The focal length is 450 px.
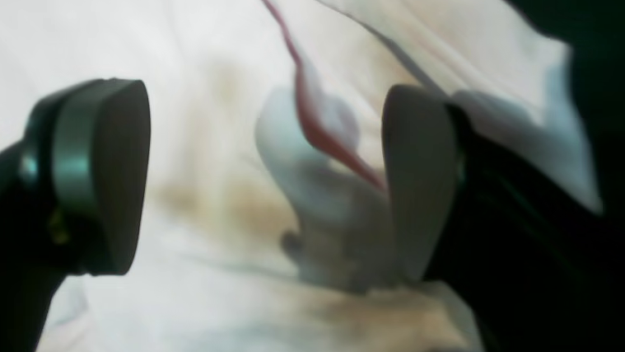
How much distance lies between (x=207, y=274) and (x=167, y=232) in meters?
0.030

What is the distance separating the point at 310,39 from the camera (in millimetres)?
183

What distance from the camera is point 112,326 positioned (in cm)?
26.4

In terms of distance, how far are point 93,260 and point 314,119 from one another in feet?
0.411

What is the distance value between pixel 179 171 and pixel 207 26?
0.072m

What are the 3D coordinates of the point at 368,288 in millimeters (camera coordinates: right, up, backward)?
(24, -50, -208)

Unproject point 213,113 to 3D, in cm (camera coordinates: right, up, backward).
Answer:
(-4.6, 2.9, -20.6)

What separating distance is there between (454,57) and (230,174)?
10.9cm

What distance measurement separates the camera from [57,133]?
0.071 metres

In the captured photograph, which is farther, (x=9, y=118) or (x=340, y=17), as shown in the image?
(x=9, y=118)

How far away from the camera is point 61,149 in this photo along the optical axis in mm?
71

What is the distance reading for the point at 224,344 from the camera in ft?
0.792

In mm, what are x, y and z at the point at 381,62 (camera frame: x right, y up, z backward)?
(26, 45, -178)

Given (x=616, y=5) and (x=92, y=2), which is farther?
(x=92, y=2)

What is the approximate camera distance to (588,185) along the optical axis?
169mm

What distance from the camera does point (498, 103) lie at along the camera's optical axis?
171mm

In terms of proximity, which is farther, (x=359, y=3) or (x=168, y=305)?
(x=168, y=305)

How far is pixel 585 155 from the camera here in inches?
6.58

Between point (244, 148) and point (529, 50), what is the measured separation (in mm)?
119

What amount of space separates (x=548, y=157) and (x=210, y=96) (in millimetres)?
138

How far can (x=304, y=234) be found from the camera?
21.1 centimetres
